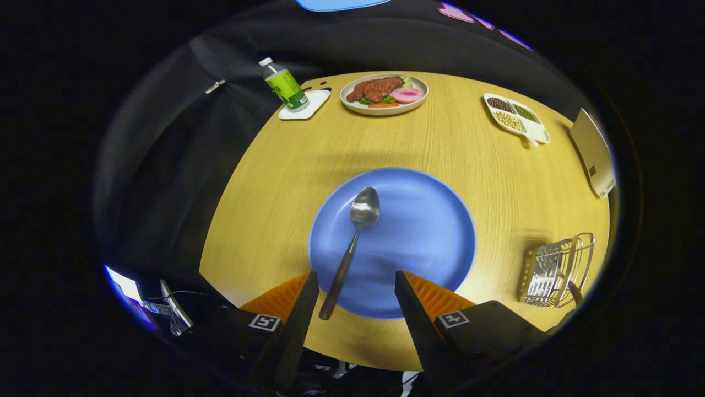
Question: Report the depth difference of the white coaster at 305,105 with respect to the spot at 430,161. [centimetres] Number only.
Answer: 14.8

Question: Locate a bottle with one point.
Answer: 285,85

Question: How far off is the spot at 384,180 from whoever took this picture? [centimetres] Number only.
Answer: 24.5

